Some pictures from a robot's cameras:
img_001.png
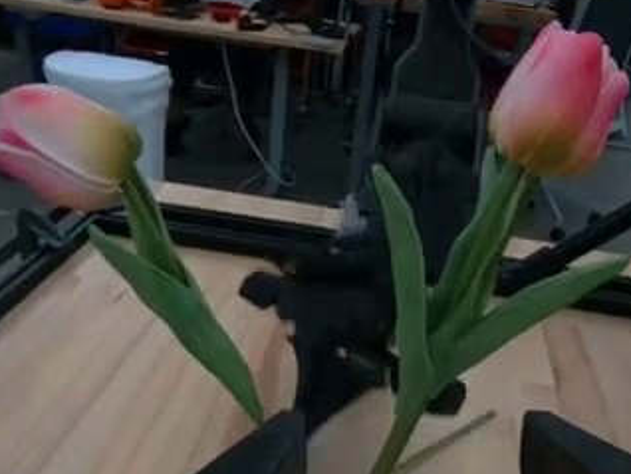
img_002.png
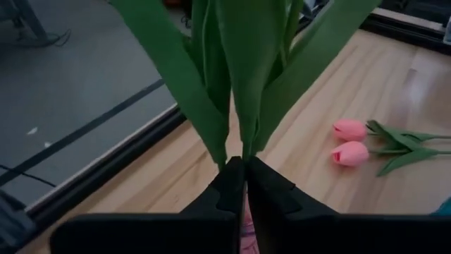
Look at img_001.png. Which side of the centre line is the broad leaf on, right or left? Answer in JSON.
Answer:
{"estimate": "left"}
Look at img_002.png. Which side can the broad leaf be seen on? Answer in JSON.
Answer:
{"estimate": "right"}
